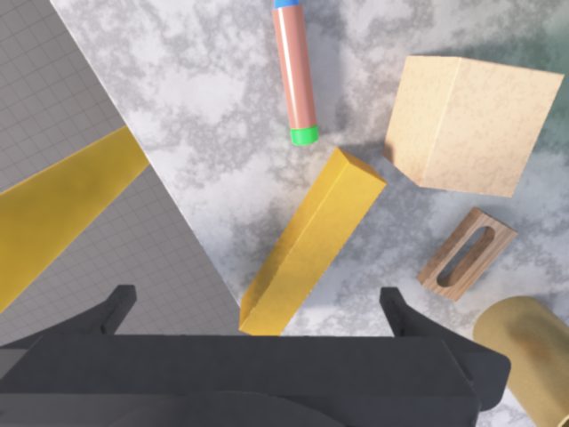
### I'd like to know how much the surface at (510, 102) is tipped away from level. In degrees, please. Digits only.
0

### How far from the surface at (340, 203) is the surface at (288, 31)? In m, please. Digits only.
0.113

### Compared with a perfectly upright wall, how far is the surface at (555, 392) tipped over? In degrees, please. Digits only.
0

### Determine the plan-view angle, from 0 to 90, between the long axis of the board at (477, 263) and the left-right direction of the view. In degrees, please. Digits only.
61

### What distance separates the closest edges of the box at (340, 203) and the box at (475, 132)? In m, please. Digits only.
0.012

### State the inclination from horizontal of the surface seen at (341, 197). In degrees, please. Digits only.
0

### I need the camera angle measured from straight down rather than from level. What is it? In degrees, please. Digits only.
25

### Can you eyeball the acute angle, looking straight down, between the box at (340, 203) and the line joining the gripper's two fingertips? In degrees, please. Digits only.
61

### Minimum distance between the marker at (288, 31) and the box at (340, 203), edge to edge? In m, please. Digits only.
0.017

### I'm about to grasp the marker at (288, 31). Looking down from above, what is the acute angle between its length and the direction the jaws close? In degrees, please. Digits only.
80

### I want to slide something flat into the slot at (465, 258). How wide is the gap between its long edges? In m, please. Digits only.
0.020

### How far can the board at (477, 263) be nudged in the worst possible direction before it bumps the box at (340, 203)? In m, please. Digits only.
0.097

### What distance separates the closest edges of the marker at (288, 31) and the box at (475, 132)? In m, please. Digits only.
0.052

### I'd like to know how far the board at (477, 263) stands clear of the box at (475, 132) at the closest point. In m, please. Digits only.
0.045

